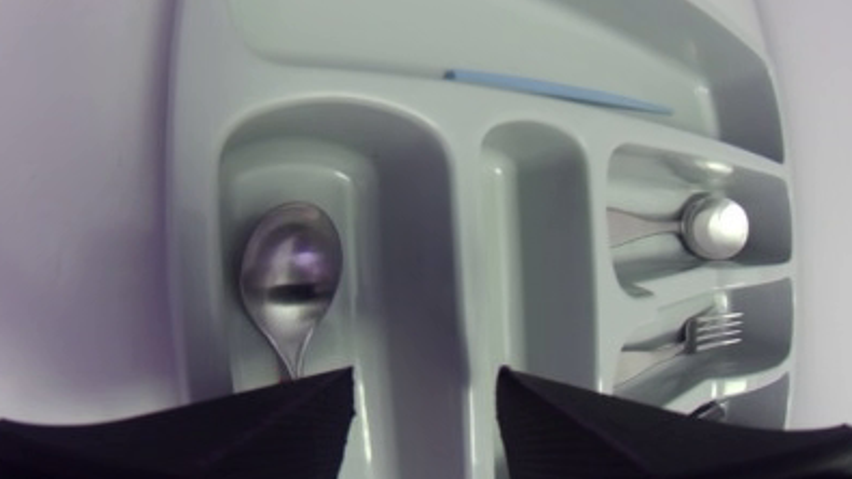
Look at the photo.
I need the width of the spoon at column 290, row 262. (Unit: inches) 1.0 inches.
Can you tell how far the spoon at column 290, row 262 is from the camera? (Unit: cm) 12.7 centimetres.
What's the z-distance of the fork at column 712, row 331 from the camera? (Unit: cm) 28.1 centimetres.
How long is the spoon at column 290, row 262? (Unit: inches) 1.5 inches.
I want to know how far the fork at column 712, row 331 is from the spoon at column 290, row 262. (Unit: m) 0.275 metres.
